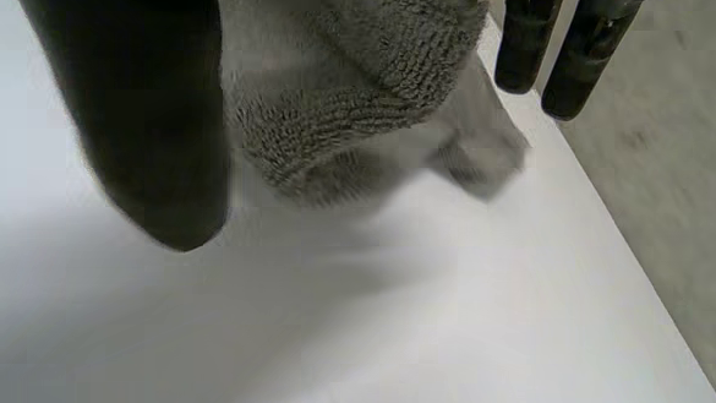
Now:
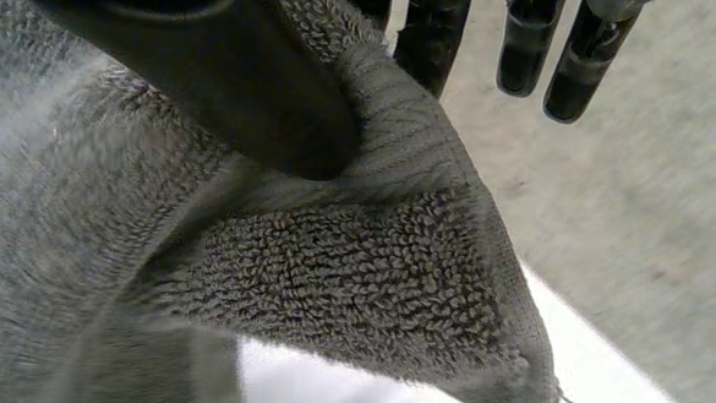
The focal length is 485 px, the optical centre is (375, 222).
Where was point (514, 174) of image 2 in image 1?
[641, 123]
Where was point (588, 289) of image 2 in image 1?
[674, 266]
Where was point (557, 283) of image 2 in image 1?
[642, 250]
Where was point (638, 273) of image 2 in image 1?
out of view
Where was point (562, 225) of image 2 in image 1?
[673, 192]
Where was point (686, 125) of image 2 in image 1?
out of view
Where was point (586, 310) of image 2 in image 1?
[663, 286]
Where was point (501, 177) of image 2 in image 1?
[624, 122]
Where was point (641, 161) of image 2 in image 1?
out of view
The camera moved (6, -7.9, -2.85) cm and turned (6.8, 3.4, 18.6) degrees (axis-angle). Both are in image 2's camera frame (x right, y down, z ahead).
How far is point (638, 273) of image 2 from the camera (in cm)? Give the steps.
In image 1: out of view, so can't triangulate
Estimated depth ≈ 58.8 cm
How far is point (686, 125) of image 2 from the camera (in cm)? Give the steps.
In image 1: out of view, so can't triangulate
Estimated depth ≈ 53.4 cm
